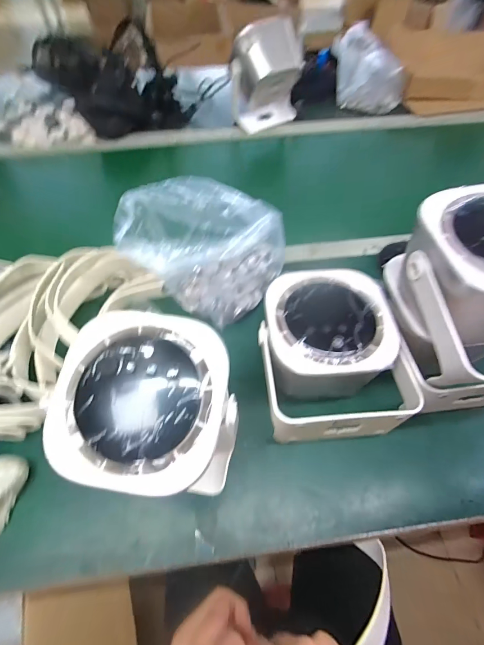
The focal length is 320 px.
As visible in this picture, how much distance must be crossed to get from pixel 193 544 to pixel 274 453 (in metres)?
0.13

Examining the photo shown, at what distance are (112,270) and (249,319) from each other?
226 millimetres

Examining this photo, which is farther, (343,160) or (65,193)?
(343,160)

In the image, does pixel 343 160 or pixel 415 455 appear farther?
pixel 343 160

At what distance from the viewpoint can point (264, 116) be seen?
0.83m

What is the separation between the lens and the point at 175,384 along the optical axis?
266 millimetres

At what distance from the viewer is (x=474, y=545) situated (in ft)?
2.87

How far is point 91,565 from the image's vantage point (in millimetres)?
331

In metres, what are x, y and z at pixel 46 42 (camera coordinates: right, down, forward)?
(-0.520, -0.744, 0.862)

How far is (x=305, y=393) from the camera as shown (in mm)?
428

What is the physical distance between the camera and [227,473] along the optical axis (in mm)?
373

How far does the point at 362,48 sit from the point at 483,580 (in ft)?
4.66

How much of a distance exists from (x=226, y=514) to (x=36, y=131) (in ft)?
3.01

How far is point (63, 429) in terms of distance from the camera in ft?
0.86

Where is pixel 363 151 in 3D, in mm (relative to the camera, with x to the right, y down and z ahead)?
(342, -483, 914)

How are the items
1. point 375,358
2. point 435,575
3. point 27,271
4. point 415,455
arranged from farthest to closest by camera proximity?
point 435,575 → point 27,271 → point 415,455 → point 375,358

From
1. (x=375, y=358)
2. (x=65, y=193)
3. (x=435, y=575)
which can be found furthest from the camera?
(x=435, y=575)

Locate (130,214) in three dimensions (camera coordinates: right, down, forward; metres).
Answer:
(-0.142, -0.137, 0.414)

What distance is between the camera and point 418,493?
14.20 inches

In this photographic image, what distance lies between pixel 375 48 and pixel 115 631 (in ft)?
4.56

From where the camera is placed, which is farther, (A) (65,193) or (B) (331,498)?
(A) (65,193)

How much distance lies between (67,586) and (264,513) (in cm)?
51.4

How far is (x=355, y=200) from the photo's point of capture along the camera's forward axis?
1.02m
